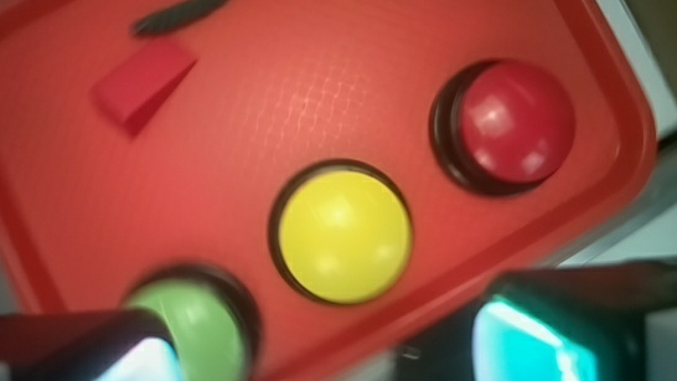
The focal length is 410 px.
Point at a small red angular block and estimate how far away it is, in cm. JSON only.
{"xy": [141, 87], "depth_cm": 24.6}
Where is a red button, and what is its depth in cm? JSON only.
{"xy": [511, 122], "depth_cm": 23.4}
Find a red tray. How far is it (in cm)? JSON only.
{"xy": [267, 119], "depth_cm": 26.0}
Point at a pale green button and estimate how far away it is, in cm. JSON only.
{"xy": [203, 339], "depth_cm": 20.9}
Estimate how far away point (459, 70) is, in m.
0.27
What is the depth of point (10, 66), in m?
0.25
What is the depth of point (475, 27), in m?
0.27
